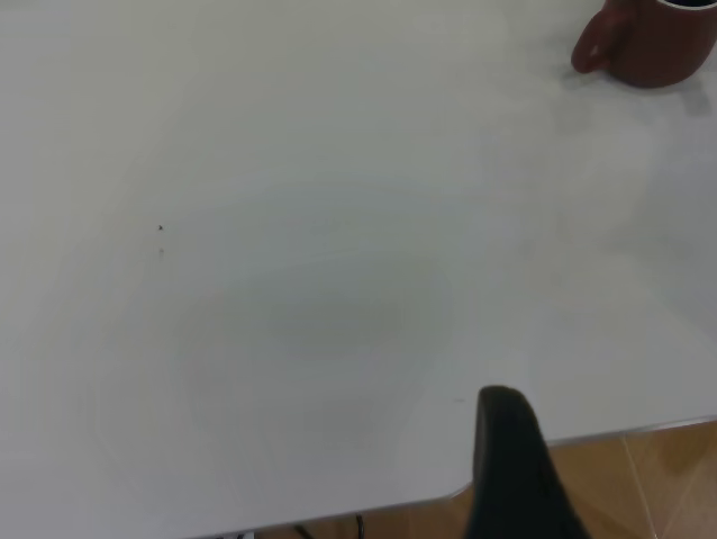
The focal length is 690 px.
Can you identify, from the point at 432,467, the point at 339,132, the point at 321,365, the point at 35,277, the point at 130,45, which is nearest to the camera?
the point at 432,467

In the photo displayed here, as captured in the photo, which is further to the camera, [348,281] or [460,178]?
[460,178]

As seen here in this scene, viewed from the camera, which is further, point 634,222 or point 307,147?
point 307,147

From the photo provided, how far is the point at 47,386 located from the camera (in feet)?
1.588

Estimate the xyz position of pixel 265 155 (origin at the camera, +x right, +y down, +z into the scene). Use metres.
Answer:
(-0.075, -0.092, 0.562)

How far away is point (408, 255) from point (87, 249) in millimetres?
244

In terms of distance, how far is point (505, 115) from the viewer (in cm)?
57.0

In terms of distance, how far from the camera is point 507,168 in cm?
54.7

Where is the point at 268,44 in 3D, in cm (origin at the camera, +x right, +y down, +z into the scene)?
(-7.9, -19.8, 61.3)

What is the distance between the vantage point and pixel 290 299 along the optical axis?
505 mm

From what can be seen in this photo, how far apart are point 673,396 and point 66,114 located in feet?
1.704

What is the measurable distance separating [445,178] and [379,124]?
7.5 centimetres

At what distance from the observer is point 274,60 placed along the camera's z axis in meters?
0.605

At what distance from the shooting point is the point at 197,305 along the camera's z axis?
19.93 inches

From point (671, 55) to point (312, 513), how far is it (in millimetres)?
425

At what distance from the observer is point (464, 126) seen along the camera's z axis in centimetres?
56.6

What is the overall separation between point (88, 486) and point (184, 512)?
0.220 feet

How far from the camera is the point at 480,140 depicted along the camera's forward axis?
56.0 centimetres

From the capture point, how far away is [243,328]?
1.630 ft

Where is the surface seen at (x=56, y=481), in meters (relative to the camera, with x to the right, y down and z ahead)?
(-0.197, 0.139, 0.455)

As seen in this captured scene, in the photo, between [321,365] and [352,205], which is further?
[352,205]

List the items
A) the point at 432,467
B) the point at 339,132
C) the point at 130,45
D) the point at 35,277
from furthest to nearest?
the point at 130,45, the point at 339,132, the point at 35,277, the point at 432,467

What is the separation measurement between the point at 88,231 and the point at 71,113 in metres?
0.118
